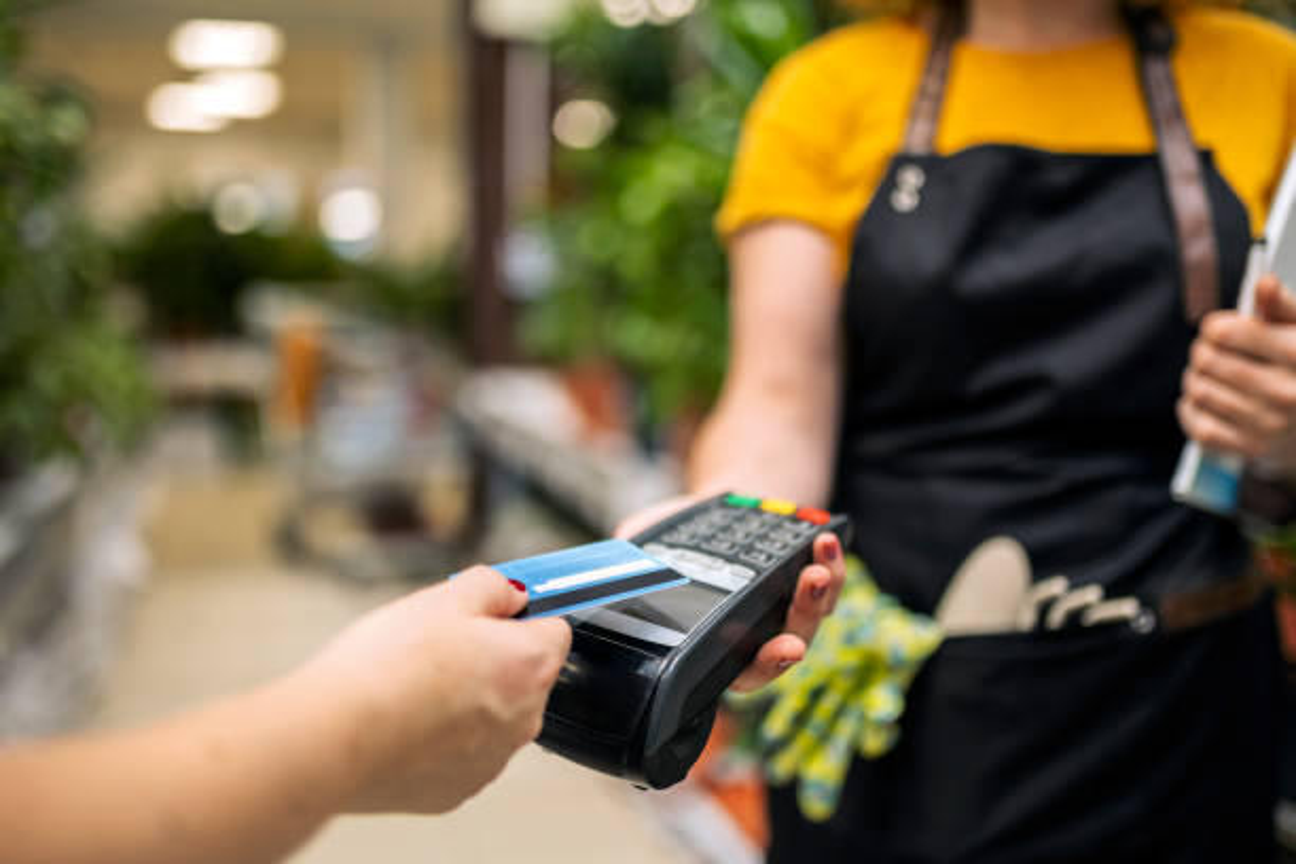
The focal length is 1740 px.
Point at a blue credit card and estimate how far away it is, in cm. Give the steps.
Pixel: (587, 577)
Endpoints: (498, 570), (685, 577)
Apparent span = sqrt((685 - 498)**2 + (577 - 570)**2) = 187 px
True span ~ 7.9 cm
Depth = focal length * true span / apparent span = 1740 * 7.9 / 187 = 73.5 cm
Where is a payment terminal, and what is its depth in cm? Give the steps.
Pixel: (678, 638)
Endpoints: (581, 763), (786, 502)
Apparent span = sqrt((786 - 581)**2 + (763 - 502)**2) = 332 px
True span ~ 14.4 cm
Depth = focal length * true span / apparent span = 1740 * 14.4 / 332 = 75.5 cm
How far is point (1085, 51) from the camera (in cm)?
103.4
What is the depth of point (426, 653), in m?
0.673
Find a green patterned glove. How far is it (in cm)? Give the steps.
Pixel: (843, 693)
Endpoints: (797, 799), (894, 598)
Apparent span = sqrt((894 - 797)**2 + (799 - 598)**2) = 223 px
True span ~ 13.5 cm
Depth = focal length * true span / apparent span = 1740 * 13.5 / 223 = 105.3 cm
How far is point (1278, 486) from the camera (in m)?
1.026
